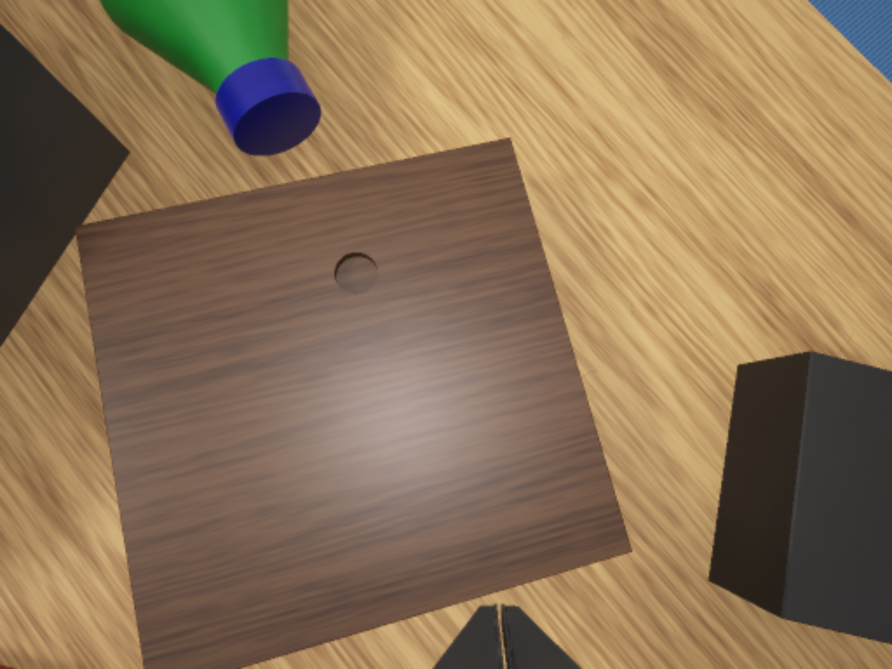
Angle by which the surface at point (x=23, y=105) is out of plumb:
0°
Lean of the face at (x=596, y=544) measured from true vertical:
90°
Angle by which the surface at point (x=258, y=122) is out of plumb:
0°
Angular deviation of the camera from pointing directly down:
10°
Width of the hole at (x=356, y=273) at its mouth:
0.5 inches
